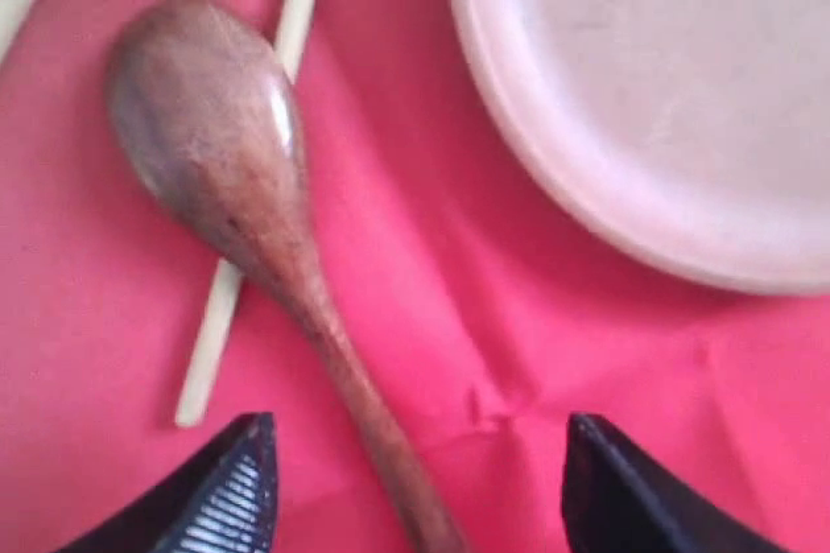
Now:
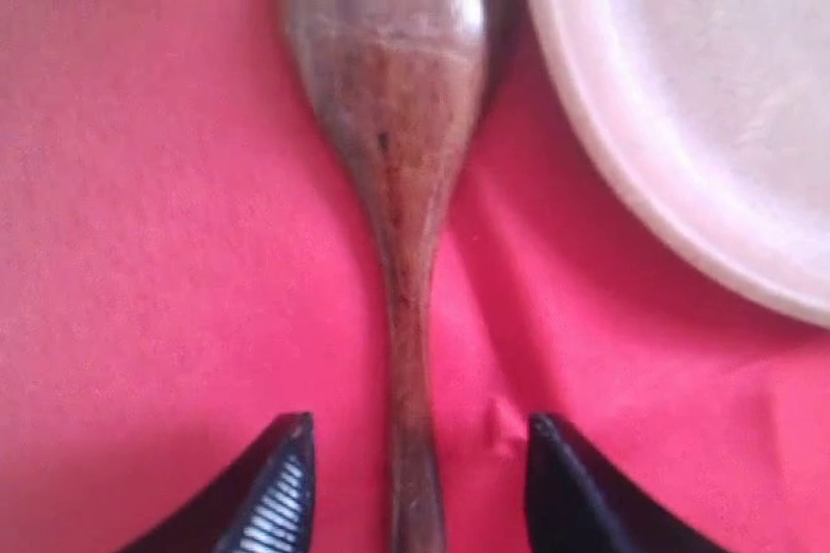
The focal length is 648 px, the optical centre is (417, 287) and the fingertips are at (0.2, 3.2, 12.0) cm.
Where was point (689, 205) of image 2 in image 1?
[610, 199]
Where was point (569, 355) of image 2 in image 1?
[529, 336]
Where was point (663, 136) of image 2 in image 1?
[581, 143]
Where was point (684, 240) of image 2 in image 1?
[608, 229]
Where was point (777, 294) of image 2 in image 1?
[691, 267]
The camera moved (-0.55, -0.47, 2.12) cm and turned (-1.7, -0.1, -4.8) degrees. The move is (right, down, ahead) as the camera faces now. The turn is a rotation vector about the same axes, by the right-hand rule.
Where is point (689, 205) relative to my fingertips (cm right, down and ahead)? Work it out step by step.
Match in image 1: (610, 199)
Lens distortion: small
Without the rotation = (610, 199) rotated by (1.7, 0.1, 4.8) degrees = (620, 196)
Disparity in x = 620 - 689 = -69 px
Pixels from centre = 620 - 417 = 203 px
Depth = (focal length * move right - pixels from centre * move ahead) / disparity = (648 * (-0.55) - 203 * 2.12) / (-69) = (-356.4 - 430.36) / (-69) = -786.76 / (-69) = 11.4 cm
Right of the camera = (x - centre x) * depth / focal length = (689 - 417) * 11.4 / 648 = 4.8 cm
Down from the camera = (y - centre y) * depth / focal length = (205 - 287) * 11.4 / 648 = -1.4 cm
From the fingertips = (right, down, depth) - fingertips = (4.8, -1.4, 11.4) - (0.2, 3.2, 12.0) = (4.6, -4.6, -0.6) cm
Would closing now pinch that exact spot? no
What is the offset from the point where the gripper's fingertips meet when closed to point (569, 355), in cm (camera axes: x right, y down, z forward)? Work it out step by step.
Match in image 1: (529, 336)
Lens distortion: small
Without the rotation = (529, 336) rotated by (1.7, 0.1, 4.8) degrees = (526, 326)
Disparity in x = 526 - 569 = -43 px
Pixels from centre = 526 - 417 = 109 px
Depth = (focal length * move right - pixels from centre * move ahead) / disparity = (648 * (-0.55) - 109 * 2.12) / (-43) = (-356.4 - 231.08) / (-43) = -587.48 / (-43) = 13.7 cm
Right of the camera = (x - centre x) * depth / focal length = (569 - 417) * 13.7 / 648 = 3.2 cm
Down from the camera = (y - centre y) * depth / focal length = (355 - 287) * 13.7 / 648 = 1.4 cm
From the fingertips = (right, down, depth) - fingertips = (3.2, 1.4, 13.7) - (0.2, 3.2, 12.0) = (3.0, -1.8, 1.7) cm
Would closing now pinch that exact spot? no
